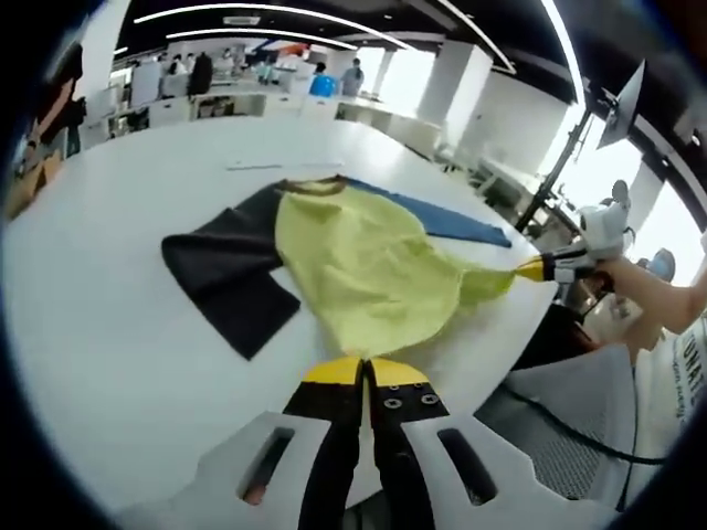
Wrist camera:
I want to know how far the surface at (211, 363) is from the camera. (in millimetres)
The surface at (211, 363) sits 172 millimetres from the camera.
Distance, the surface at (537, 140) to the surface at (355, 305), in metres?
The distance from the surface at (537, 140) to the surface at (355, 305) is 4.541 metres.
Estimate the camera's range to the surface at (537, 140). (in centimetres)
From the viewpoint of this photo, the surface at (537, 140) is 284.6 centimetres away.
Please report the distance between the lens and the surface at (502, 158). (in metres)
Along the camera's viewing axis, the surface at (502, 158) is 2.287 metres out.
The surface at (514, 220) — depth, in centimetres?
From the viewpoint of this photo, the surface at (514, 220) is 207.7 centimetres away.
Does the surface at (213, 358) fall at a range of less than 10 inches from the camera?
Yes.
